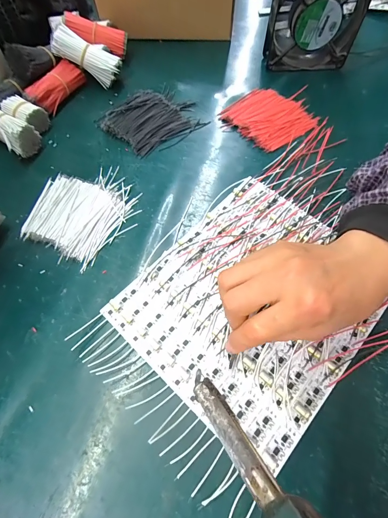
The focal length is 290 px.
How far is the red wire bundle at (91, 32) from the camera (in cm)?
42.8
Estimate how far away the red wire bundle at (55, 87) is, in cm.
40.5
